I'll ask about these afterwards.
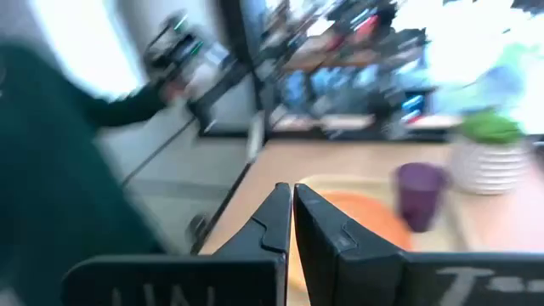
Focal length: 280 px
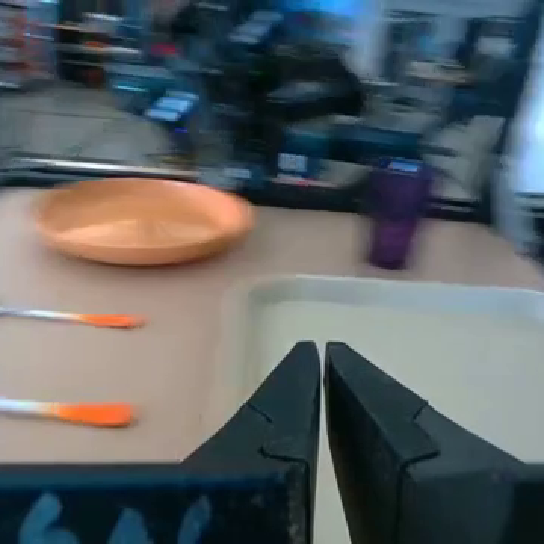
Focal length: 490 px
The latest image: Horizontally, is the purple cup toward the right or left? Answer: right
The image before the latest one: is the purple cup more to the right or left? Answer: right
